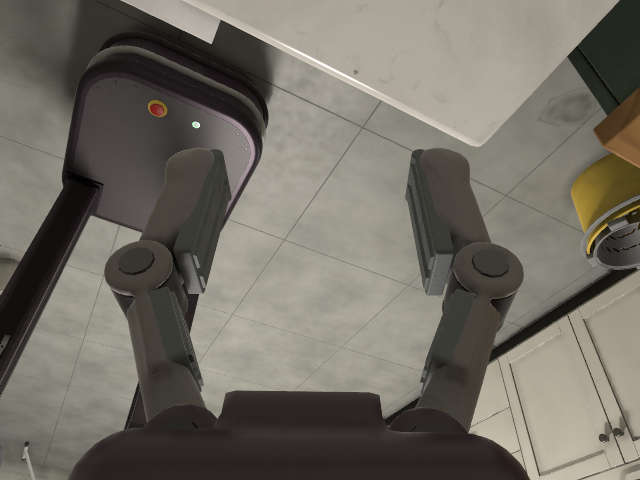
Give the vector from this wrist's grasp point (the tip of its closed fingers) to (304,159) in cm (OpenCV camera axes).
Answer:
(-5.2, -26.1, 153.7)

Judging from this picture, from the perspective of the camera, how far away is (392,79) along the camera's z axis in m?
0.519

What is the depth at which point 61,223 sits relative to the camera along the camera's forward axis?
1.271 m

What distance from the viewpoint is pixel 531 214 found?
181.8 cm

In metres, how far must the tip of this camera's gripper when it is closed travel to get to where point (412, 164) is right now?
0.024

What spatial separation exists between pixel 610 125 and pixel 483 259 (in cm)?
52.2

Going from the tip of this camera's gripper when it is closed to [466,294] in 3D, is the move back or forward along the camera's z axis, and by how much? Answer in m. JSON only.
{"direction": "back", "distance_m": 0.031}

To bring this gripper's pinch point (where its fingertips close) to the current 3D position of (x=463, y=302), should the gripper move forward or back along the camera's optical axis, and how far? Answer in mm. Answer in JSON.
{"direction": "back", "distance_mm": 32}

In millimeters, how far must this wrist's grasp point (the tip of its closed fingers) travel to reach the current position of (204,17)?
447

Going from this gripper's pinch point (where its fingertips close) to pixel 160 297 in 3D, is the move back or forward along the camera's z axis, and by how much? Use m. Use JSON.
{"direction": "back", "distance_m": 0.030}

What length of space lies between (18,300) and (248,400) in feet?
4.067

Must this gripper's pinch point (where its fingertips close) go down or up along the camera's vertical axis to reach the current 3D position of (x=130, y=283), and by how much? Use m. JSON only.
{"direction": "down", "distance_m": 0.019}

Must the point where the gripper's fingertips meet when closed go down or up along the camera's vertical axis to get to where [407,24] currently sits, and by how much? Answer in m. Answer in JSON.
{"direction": "up", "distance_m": 0.199}

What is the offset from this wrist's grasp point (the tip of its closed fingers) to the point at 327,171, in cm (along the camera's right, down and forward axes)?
(2.7, -22.6, 157.2)

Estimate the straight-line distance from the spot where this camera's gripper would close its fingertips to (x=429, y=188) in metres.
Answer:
0.027

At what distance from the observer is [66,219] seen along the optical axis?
1285 millimetres

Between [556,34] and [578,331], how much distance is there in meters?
1.838

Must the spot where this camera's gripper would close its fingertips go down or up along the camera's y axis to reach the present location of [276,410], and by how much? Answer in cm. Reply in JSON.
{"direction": "down", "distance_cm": 3.4}

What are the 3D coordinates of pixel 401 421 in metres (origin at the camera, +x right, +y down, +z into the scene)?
(0.012, 0.027, 0.072)

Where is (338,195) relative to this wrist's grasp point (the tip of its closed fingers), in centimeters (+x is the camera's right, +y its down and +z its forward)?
(6.8, -15.0, 165.2)
